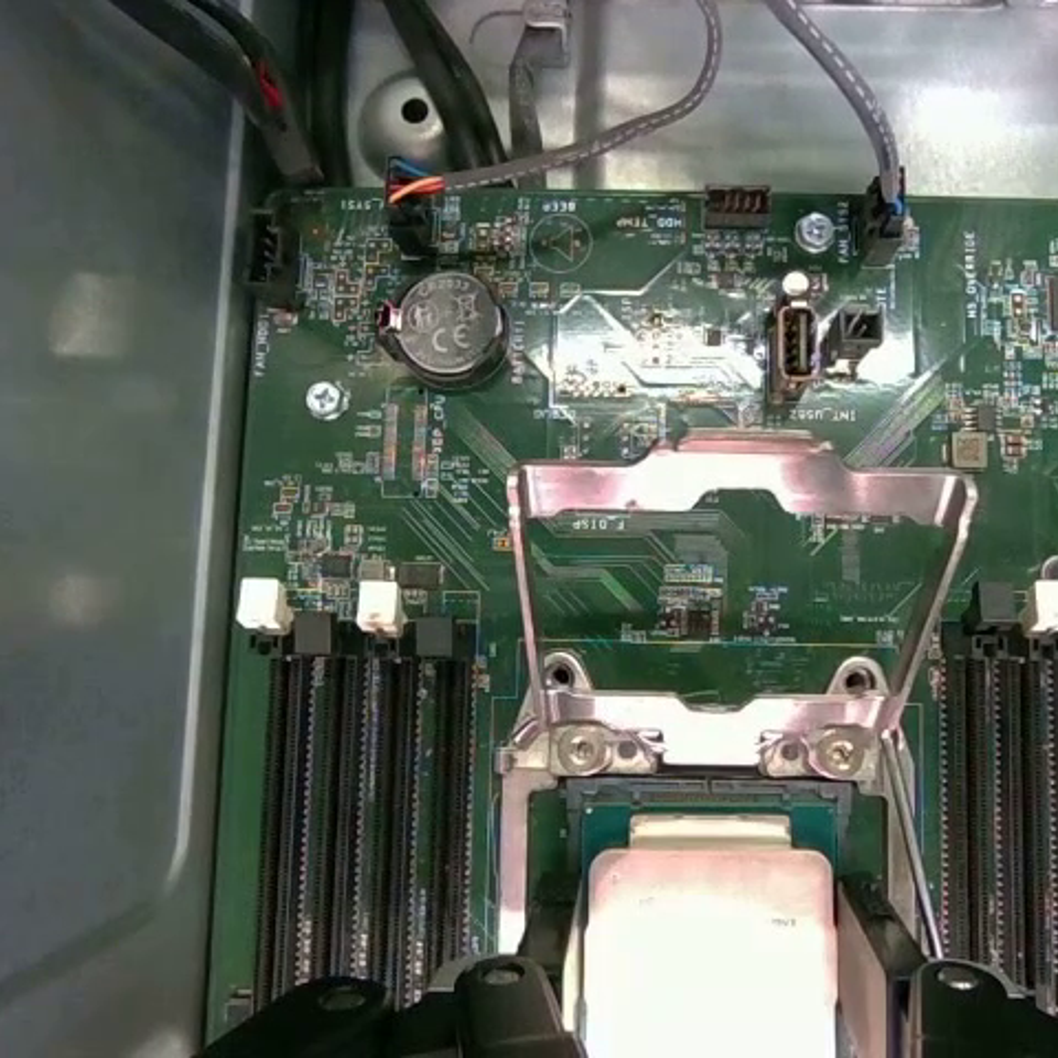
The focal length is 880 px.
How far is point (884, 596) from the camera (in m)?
0.165
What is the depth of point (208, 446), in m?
0.161
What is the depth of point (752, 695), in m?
0.162
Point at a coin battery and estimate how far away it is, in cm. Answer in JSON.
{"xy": [444, 327], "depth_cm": 16.5}
